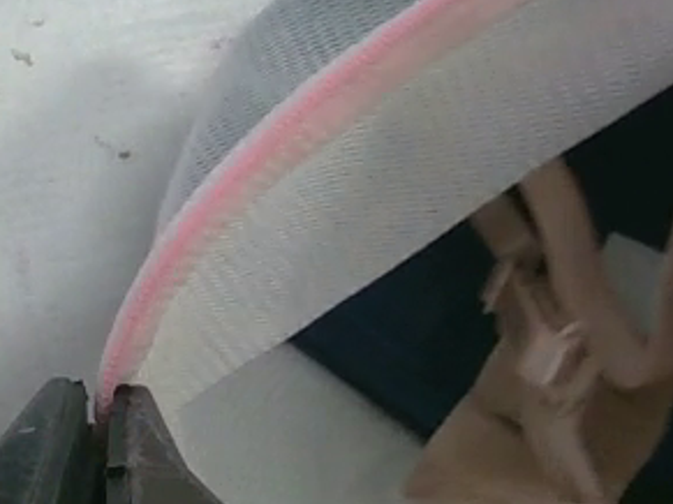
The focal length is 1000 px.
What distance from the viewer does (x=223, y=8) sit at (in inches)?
9.98

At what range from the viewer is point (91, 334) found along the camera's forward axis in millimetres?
222

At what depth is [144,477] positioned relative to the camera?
0.10m

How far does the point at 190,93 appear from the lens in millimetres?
245

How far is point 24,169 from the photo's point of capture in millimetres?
216

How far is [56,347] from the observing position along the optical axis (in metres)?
0.22
